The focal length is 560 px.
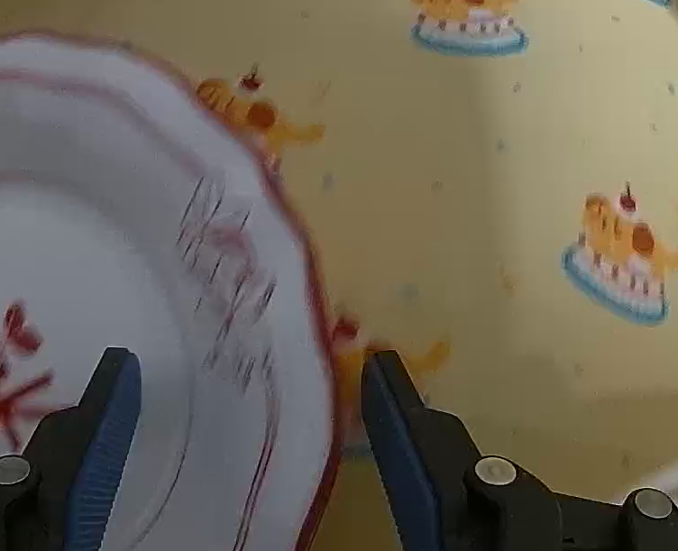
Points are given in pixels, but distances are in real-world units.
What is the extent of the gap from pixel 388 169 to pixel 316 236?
0.088ft

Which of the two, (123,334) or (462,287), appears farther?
(462,287)

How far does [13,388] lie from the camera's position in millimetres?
118

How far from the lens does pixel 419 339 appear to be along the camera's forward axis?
0.139m

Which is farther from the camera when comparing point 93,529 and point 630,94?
point 630,94

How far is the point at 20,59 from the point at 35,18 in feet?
0.198

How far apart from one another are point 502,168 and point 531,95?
0.089 feet

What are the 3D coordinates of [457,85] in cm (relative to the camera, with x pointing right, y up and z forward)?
(3.6, 5.4, 15.4)

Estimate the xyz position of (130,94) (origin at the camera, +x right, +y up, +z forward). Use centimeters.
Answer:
(-4.6, 4.0, 11.3)

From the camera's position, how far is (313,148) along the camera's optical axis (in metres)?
0.148

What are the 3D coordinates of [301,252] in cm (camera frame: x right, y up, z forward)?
(-0.7, 0.4, 10.9)

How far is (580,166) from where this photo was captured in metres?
0.150

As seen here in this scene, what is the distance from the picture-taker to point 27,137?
0.117 meters

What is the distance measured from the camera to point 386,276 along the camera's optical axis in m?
0.142

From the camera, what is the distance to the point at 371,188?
14.6 cm

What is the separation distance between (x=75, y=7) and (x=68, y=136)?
7.4 cm

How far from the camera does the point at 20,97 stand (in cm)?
11.4

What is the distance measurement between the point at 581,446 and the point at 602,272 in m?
0.047

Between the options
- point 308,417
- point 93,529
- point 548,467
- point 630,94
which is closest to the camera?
point 93,529

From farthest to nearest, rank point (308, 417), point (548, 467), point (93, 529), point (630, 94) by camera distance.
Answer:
point (630, 94), point (548, 467), point (308, 417), point (93, 529)

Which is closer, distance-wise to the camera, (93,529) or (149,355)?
(93,529)

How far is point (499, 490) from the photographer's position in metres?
0.077
